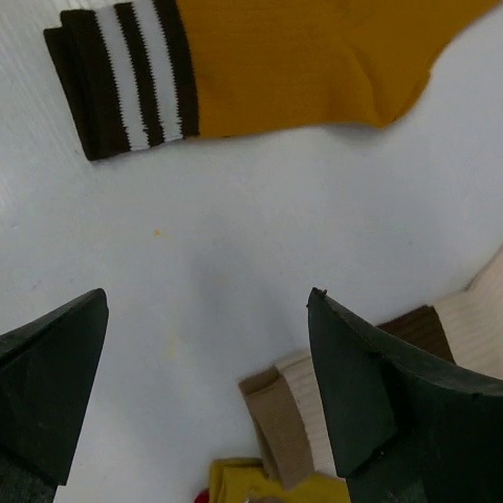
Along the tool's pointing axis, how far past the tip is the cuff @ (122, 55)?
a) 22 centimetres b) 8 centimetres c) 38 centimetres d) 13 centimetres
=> d
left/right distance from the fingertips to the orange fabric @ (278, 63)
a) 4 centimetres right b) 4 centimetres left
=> a
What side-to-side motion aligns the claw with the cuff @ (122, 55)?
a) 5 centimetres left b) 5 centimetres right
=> a
